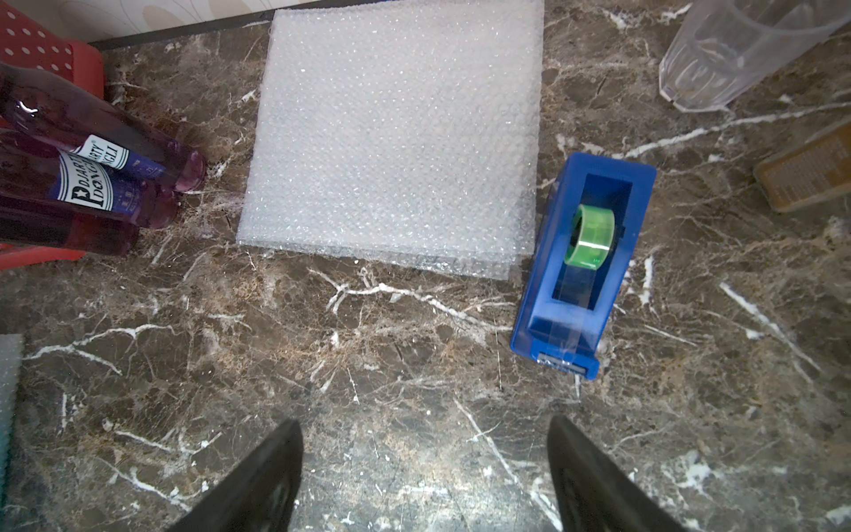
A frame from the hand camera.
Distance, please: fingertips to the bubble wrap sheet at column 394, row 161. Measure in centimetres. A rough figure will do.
about 26 cm
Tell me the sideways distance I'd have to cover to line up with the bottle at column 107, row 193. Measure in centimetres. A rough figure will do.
32 cm to the left
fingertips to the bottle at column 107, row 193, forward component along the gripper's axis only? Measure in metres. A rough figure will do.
about 0.23 m
